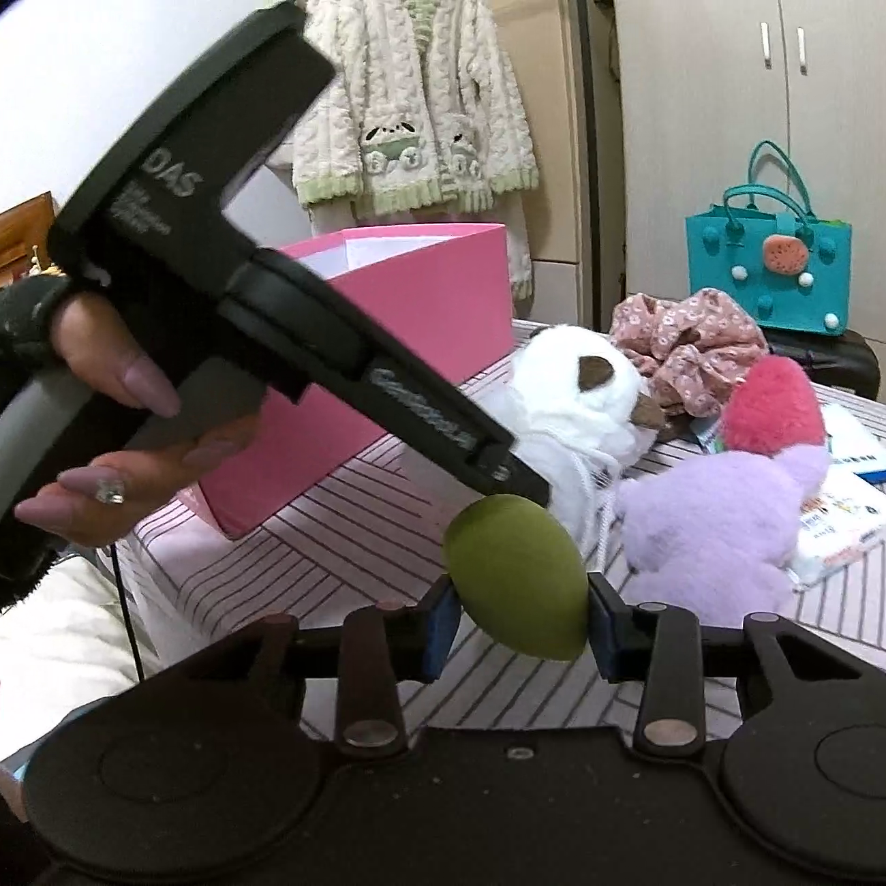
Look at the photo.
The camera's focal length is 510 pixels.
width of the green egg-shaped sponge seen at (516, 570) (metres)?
roughly 0.036 m

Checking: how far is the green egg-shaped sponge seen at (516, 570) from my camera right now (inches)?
roughly 5.2 in

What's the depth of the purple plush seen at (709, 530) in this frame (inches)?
roughly 6.8 in

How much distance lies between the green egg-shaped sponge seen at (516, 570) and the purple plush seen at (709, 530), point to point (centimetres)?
roughly 8.0 cm

